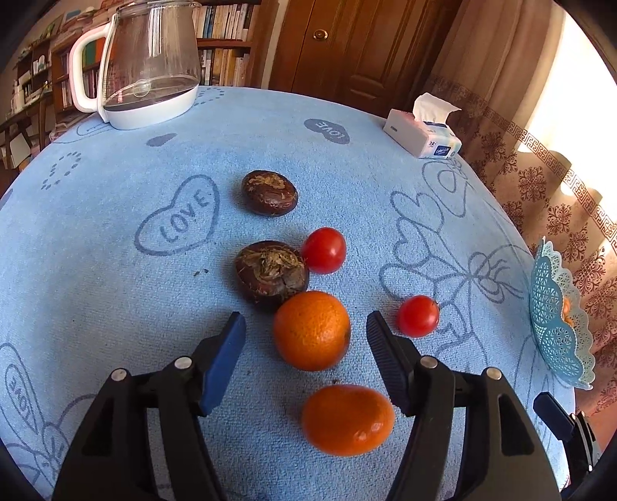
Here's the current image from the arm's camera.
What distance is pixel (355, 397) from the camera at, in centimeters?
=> It's about 8.2 centimeters away.
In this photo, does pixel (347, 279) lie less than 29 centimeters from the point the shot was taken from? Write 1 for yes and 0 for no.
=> 1
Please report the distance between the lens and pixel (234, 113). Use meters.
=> The depth is 0.267 meters.
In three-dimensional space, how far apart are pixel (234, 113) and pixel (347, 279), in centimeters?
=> The distance is about 26.4 centimeters.
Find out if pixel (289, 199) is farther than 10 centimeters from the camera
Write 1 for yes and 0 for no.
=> 1
